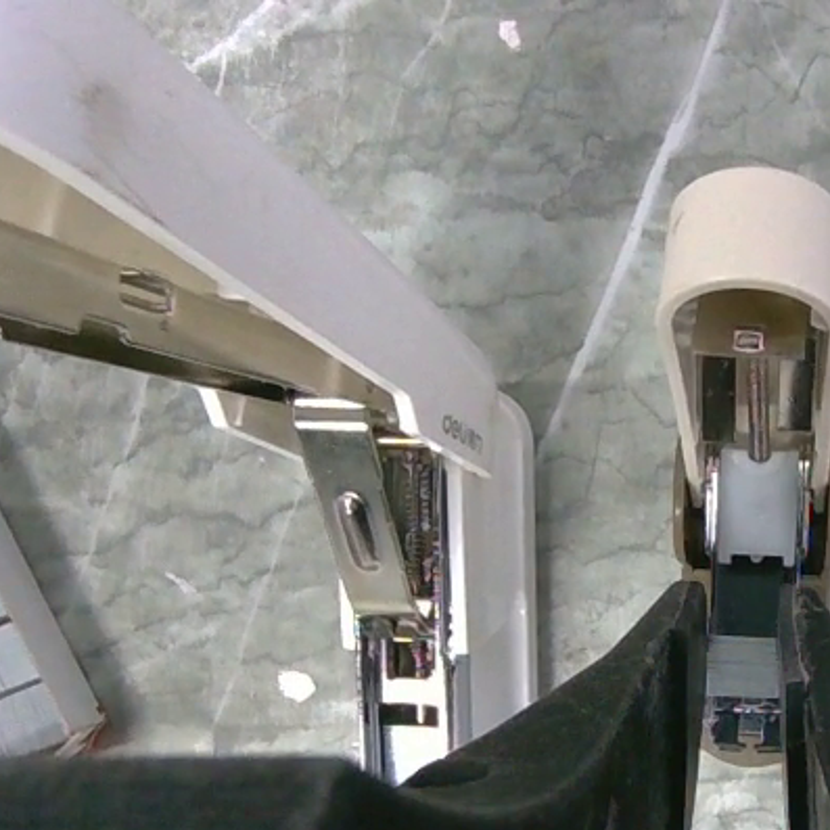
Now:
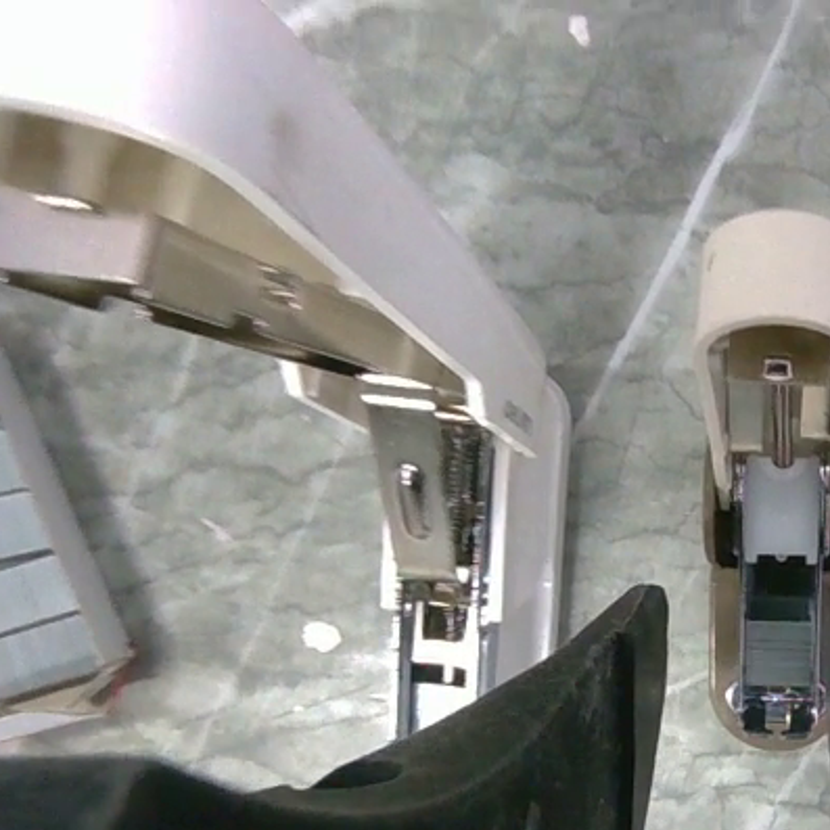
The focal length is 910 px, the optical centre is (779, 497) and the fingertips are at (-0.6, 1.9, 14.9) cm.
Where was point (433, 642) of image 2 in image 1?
[402, 681]
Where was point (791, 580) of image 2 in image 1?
[766, 582]
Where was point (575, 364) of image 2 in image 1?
[534, 380]
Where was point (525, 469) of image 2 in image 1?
[483, 491]
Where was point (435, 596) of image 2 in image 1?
[399, 632]
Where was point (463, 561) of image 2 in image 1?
[422, 592]
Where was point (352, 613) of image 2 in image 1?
[325, 659]
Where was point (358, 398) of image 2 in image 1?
[290, 425]
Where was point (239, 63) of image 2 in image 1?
[33, 23]
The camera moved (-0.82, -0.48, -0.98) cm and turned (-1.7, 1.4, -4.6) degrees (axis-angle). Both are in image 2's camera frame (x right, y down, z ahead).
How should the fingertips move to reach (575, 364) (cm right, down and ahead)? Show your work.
Same point in image 1: (534, 380)
Lens distortion: small
With the camera's turn undone = (534, 380) rotated by (1.7, -1.4, 4.6) degrees = (520, 331)
Parallax in x = 520 − 575 = -55 px
Pixels from centre = 520 − 779 = -259 px
Depth = (focal length × move right − pixels from centre × move ahead) ÷ parallax = (910 × (-0.82) − (-259) × (-0.98)) ÷ (-55) = (-746.2 − 253.82) ÷ (-55) = -1000.02 ÷ (-55) = 18.2 cm
Right of the camera = (x − centre x) × depth ÷ focal length = (575 − 779) × 18.2 ÷ 910 = -4.1 cm
Down from the camera = (y − centre y) × depth ÷ focal length = (364 − 497) × 18.2 ÷ 910 = -2.7 cm
Offset = (right, down, depth) − fingertips = (-4.1, -2.7, 18.2) − (-0.6, 1.9, 14.9) = (-3.5, -4.6, 3.3) cm
Between the fingers? no
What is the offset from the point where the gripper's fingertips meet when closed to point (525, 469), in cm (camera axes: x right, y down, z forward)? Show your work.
Same point in image 1: (483, 491)
Lens distortion: small
With the camera's turn undone = (483, 491) rotated by (1.7, -1.4, 4.6) degrees = (460, 439)
Parallax in x = 460 − 525 = -65 px
Pixels from centre = 460 − 779 = -319 px
Depth = (focal length × move right − pixels from centre × move ahead) ÷ parallax = (910 × (-0.82) − (-319) × (-0.98)) ÷ (-65) = (-746.2 − 312.62) ÷ (-65) = -1058.82 ÷ (-65) = 16.3 cm
Right of the camera = (x − centre x) × depth ÷ focal length = (525 − 779) × 16.3 ÷ 910 = -4.5 cm
Down from the camera = (y − centre y) × depth ÷ focal length = (469 − 497) × 16.3 ÷ 910 = -0.5 cm
Offset = (right, down, depth) − fingertips = (-4.5, -0.5, 16.3) − (-0.6, 1.9, 14.9) = (-3.9, -2.4, 1.4) cm
Between the fingers? no
